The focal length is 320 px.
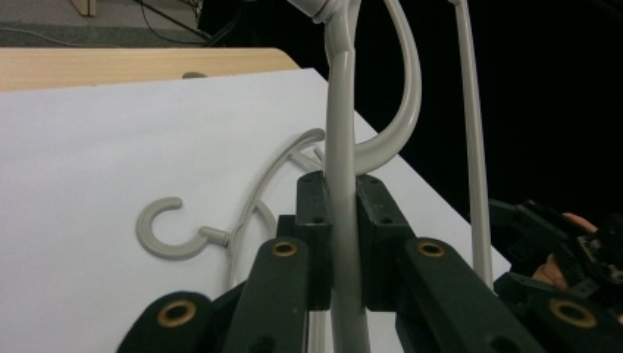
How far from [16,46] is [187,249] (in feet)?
4.84

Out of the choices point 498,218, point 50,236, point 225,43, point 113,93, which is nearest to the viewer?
point 50,236

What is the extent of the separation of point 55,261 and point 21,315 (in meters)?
0.04

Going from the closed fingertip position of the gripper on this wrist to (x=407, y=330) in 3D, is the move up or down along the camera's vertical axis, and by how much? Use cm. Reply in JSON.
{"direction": "down", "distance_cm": 2.7}

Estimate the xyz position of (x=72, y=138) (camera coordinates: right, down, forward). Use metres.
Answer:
(-0.233, -0.037, 0.309)

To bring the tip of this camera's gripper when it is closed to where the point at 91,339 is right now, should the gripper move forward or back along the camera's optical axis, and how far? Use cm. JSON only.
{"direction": "forward", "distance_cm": 10.7}

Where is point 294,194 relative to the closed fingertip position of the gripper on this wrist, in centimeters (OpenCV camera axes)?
(-3.1, 1.5, 28.7)

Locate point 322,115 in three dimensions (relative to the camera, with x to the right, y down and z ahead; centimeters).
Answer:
(1.9, -10.6, 55.2)

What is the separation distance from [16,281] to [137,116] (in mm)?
200

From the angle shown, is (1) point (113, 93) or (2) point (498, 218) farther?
(1) point (113, 93)

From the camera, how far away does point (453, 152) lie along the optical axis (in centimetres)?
91.2

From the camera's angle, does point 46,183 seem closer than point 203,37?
Yes

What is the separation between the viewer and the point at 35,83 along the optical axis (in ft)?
1.14

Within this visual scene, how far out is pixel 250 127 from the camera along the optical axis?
1.460ft

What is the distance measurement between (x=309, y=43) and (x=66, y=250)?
3.827 ft

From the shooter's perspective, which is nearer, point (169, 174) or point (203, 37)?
point (169, 174)

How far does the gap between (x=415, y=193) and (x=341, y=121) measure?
45.1 cm

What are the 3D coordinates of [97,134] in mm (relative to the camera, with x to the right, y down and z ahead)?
(-219, -43, 325)

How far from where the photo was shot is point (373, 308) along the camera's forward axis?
83mm

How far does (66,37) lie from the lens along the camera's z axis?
1.34 metres

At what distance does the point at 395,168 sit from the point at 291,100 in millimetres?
212

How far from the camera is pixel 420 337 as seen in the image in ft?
0.22

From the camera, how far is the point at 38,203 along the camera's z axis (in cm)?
25.8

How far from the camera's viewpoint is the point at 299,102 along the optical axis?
0.55m

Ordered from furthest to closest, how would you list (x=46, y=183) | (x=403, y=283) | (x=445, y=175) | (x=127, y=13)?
(x=127, y=13) → (x=445, y=175) → (x=46, y=183) → (x=403, y=283)

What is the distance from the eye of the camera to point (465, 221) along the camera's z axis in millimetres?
541

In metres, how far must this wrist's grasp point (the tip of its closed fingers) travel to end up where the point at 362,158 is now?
0.03
